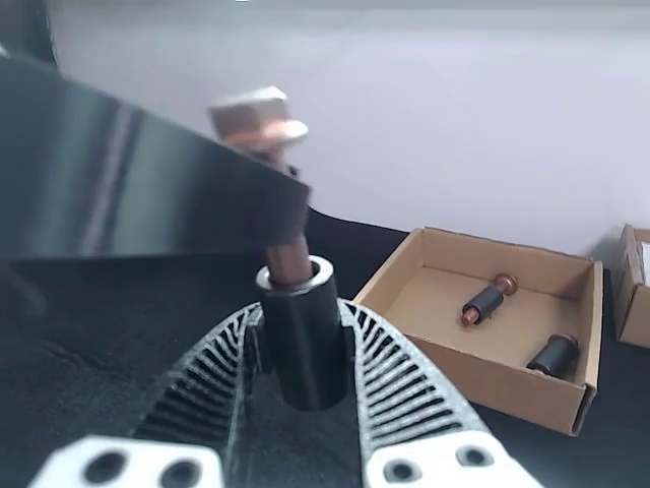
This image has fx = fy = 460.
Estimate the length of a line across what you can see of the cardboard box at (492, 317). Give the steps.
True span ≈ 16.7 cm
Edges: (372, 277), (599, 353)
Span in pixels = √((599 - 372)² + (353 - 277)²) = 239 px
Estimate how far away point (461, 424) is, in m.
0.085
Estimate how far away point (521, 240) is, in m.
0.456
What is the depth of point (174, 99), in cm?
57.1
